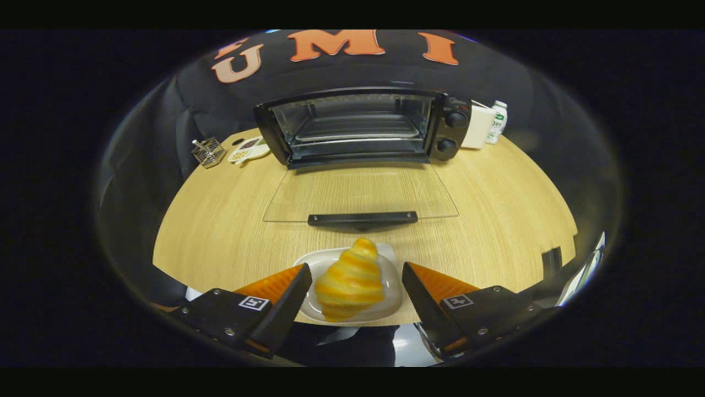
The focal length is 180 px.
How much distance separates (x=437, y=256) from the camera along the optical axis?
24.1 centimetres

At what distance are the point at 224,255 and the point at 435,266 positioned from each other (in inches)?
15.14

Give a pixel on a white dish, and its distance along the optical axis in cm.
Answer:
(248, 150), 49.6 cm

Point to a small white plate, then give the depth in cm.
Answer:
[391,286], 21.7 cm

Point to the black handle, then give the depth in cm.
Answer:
(362, 219), 24.4 cm

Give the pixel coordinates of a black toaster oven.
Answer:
(363,128)

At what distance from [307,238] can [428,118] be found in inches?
12.31

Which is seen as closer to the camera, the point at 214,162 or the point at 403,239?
the point at 403,239

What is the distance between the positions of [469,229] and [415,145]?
0.701 ft

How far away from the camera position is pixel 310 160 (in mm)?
367

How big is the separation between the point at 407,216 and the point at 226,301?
23.3cm

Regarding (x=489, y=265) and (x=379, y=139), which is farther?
(x=379, y=139)

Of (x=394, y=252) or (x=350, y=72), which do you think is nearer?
(x=394, y=252)

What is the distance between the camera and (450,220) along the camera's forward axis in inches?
10.93

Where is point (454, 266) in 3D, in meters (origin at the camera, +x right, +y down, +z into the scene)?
(0.145, 0.102, 0.226)

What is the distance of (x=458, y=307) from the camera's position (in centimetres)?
6.8

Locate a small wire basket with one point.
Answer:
(208,151)

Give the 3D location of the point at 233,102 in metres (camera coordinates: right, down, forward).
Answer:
(-0.703, -0.674, 0.678)

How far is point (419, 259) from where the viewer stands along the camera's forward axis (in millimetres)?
240

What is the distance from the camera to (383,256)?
0.804ft

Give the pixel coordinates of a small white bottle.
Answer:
(498,121)

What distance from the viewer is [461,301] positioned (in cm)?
7.3

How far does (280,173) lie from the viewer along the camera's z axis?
406 mm
